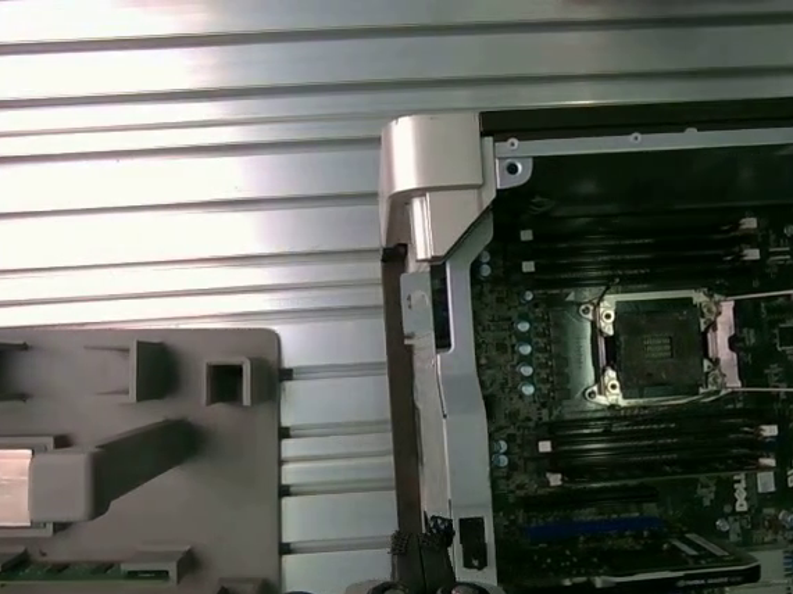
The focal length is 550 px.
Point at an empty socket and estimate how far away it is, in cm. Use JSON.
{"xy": [650, 349], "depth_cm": 36.5}
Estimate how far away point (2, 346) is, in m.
0.349
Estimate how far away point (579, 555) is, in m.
0.318
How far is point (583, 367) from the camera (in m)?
0.364
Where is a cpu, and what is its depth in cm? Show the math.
Location: (2, 489)
Edges: (1, 526), (3, 449)
Size in pixels = sqrt((3 - 1)^2 + (526 - 449)^2) = 77 px
Actual size ≈ 5.1 cm
Distance = focal length * actual size / size in pixels = 550 * 5.1 / 77 = 36.4 cm
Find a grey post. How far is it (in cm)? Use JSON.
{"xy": [115, 462], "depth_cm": 26.1}
